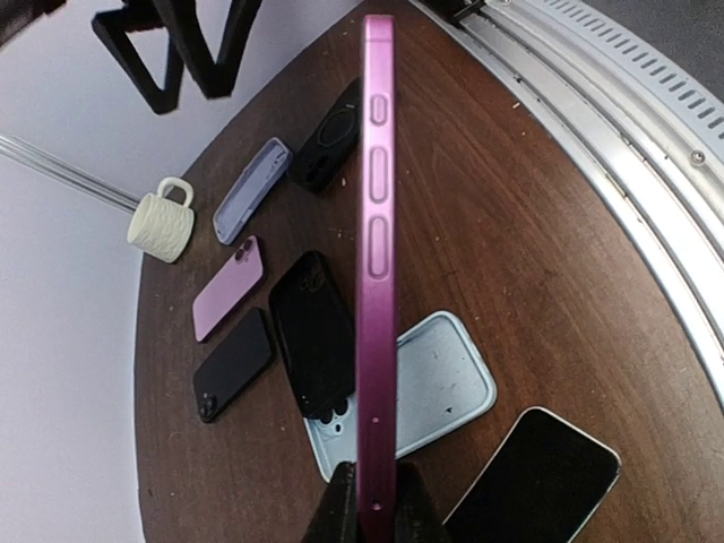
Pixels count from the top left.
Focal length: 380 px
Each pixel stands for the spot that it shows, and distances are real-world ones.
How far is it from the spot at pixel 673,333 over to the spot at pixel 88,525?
Around 28.7 in, point to point.
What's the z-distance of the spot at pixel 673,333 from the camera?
I'd estimate 6.7 in.
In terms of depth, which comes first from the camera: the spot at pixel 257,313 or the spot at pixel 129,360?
Closer: the spot at pixel 257,313
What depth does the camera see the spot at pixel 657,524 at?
5.5 in, roughly.
